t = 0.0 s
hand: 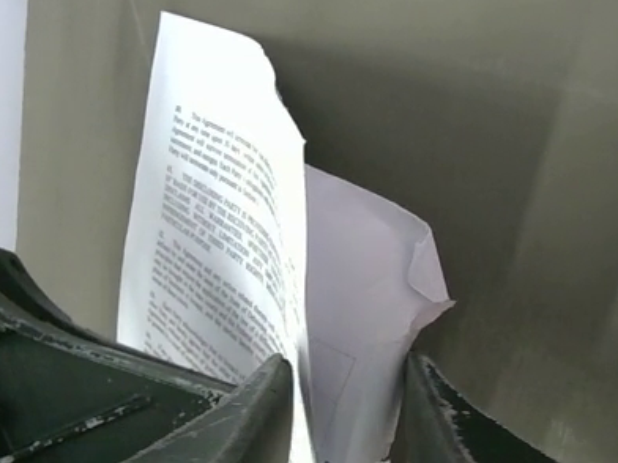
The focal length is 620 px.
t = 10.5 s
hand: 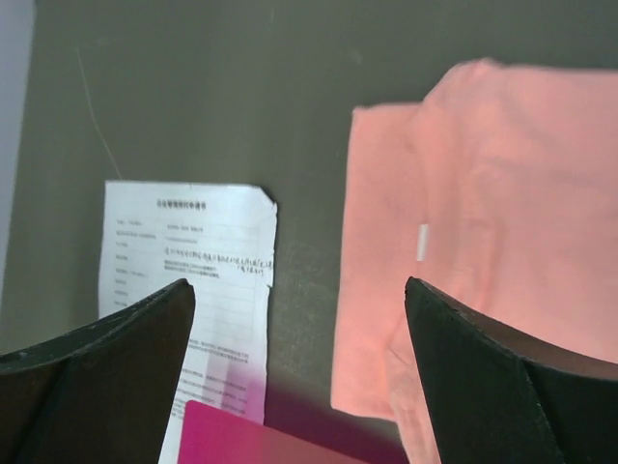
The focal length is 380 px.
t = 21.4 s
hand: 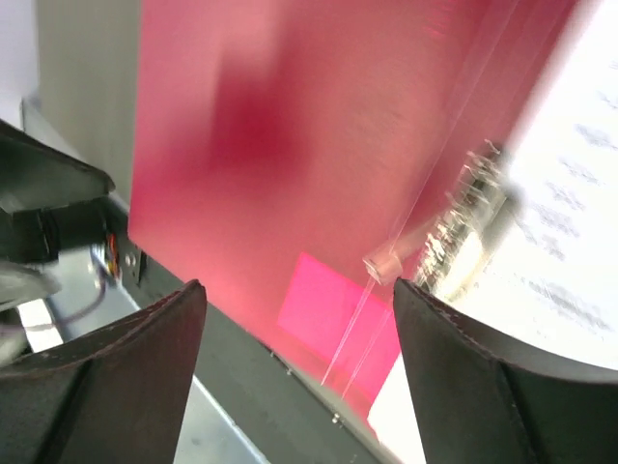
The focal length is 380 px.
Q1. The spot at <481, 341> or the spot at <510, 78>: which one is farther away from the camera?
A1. The spot at <510, 78> is more distant.

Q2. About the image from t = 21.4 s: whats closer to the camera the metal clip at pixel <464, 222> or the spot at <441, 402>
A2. I'd say the spot at <441, 402>.

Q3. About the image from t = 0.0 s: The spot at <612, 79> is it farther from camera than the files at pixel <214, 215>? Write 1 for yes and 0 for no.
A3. 0

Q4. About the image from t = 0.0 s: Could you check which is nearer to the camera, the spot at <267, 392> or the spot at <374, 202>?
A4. The spot at <267, 392> is closer.

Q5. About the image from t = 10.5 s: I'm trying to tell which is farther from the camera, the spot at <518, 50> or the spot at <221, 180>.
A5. It's the spot at <221, 180>.

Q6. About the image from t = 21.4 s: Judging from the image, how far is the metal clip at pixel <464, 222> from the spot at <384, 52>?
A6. Roughly 102 millimeters in a straight line.

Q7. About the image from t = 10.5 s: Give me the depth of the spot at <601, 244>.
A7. Depth: 200 millimeters.

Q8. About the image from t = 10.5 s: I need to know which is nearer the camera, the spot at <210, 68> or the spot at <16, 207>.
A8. The closer one is the spot at <210, 68>.

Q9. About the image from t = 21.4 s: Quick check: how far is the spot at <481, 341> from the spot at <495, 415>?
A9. About 19 millimeters apart.

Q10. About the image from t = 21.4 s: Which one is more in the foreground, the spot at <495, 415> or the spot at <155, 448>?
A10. The nearer one is the spot at <495, 415>.

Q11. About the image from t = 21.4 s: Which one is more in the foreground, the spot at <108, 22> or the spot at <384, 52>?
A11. the spot at <384, 52>

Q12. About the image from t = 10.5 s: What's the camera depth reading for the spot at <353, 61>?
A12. 278 millimeters, roughly.

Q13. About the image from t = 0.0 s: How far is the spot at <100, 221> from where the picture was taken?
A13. About 338 millimeters.

